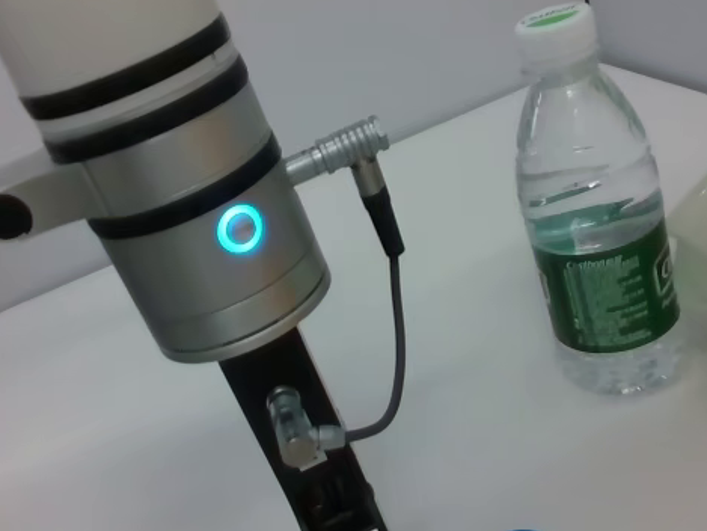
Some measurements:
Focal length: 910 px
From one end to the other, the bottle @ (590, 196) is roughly 17.8 centimetres.
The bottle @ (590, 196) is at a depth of 38.6 centimetres.
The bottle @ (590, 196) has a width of 5.8 centimetres.
